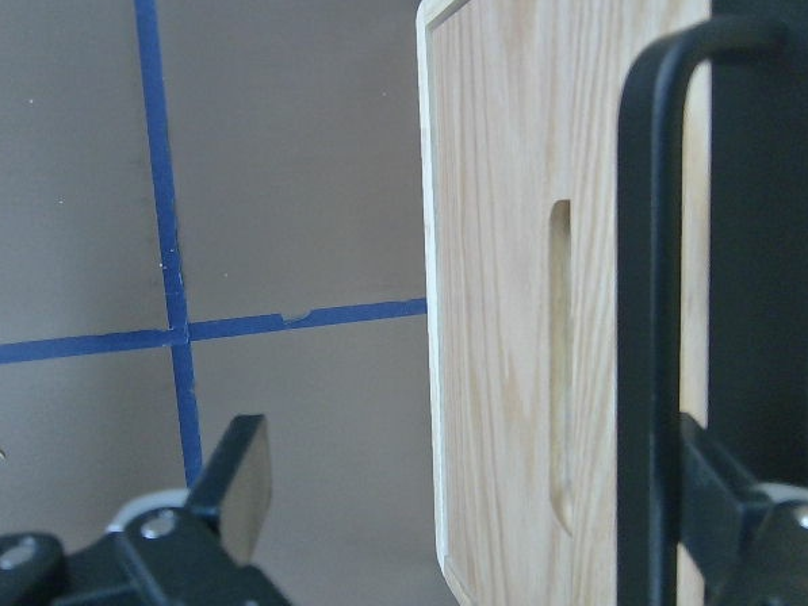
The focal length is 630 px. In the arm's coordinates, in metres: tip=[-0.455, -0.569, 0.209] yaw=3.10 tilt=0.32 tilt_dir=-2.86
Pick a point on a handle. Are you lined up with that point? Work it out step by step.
Handle: pixel (658, 81)
Spot straight below the gripper: (330, 314)
Gap right in the image: about 0.029 m
Gap up in the image: about 0.080 m
Image right, in the arm's axes = (cos(yaw), sin(yaw)) = (cos(3.10), sin(3.10)) = (-0.999, 0.042)
Image up, in the arm's axes = (-sin(yaw), cos(yaw)) = (-0.042, -0.999)
Move = gap right * image right + gap up * image up = 0.029 * (-0.999, 0.042) + 0.080 * (-0.042, -0.999) = (-0.032, -0.079) m
New position = tip + move = (-0.455, -0.569) + (-0.032, -0.079) = (-0.487, -0.648) m
Length of the move = sqrt((-0.032)^2 + (-0.079)^2) = 0.085 m
Lined up (within 0.02 m)? 0.085 >= 0.02, so no
